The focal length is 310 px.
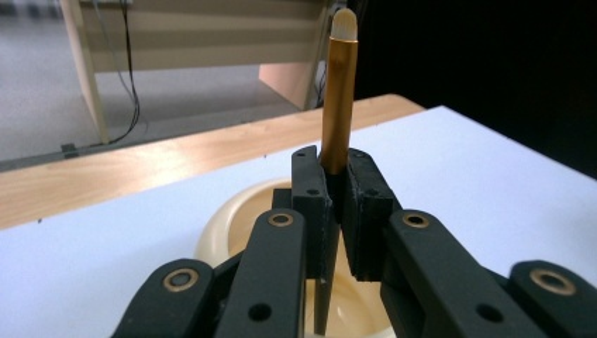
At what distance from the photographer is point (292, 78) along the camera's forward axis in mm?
2046

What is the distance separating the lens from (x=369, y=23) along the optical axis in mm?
1376

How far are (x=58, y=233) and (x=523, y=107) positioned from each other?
127.2 centimetres

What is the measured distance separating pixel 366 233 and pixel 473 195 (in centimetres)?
32.7

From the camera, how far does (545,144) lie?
3.334 feet

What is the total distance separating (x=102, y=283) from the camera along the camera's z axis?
0.195 metres

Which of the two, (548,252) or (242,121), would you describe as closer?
(548,252)

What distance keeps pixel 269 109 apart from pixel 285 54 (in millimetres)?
378

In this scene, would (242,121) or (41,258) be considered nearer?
(41,258)

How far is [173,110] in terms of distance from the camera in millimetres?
1766

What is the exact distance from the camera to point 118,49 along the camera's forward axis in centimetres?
121.3

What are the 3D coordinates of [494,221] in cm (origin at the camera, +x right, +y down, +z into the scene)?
(20.7, 5.5, 32.0)

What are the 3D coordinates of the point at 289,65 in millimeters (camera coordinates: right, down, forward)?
(-62, -692, 2036)

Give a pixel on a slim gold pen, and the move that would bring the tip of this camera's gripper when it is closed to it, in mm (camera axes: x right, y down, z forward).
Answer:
[335, 106], offset (1, -21, -19)

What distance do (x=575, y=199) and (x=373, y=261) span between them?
443 millimetres

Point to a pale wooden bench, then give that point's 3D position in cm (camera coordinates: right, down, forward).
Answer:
(175, 42), at (-54.1, -55.4, 133.4)

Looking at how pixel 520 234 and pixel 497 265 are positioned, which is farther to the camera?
pixel 520 234

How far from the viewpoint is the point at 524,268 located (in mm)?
60

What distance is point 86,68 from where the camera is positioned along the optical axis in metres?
1.210
